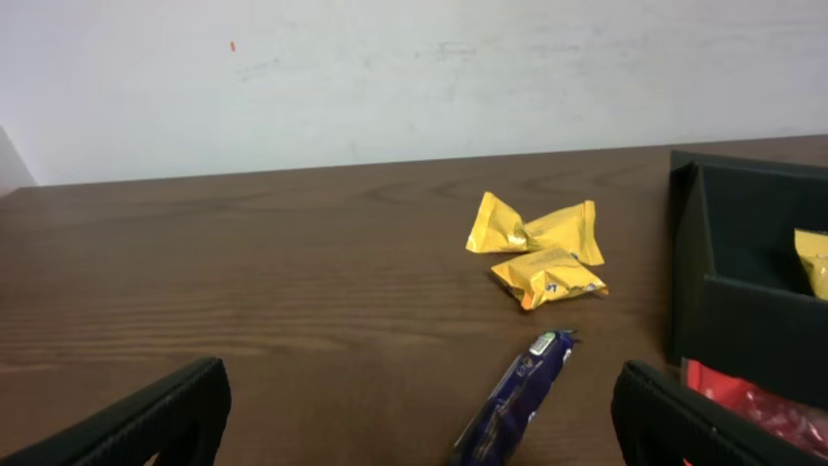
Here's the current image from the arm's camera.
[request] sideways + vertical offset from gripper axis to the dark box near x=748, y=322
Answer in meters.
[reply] 0.192 to the right, then 0.079 down
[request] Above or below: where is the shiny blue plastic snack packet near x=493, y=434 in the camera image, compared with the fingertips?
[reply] below
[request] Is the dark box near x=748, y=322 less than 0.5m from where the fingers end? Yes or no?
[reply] yes
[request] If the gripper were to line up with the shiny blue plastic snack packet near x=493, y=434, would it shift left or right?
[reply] right
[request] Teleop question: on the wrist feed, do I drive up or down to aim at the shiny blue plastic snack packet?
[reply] down
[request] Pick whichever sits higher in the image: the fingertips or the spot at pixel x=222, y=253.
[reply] the spot at pixel x=222, y=253
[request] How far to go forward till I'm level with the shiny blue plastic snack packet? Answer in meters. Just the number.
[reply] 0.078
